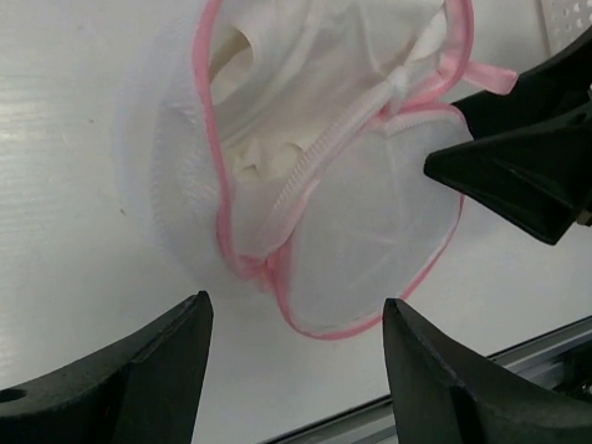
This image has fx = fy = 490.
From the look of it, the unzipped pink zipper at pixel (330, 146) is 23.5 centimetres from the camera.
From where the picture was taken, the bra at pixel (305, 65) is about 22.2 centimetres away.
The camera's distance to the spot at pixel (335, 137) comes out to 23.4 centimetres.
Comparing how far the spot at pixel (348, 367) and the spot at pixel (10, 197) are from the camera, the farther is the spot at pixel (348, 367).
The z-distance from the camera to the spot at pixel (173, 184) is 28.6 centimetres.
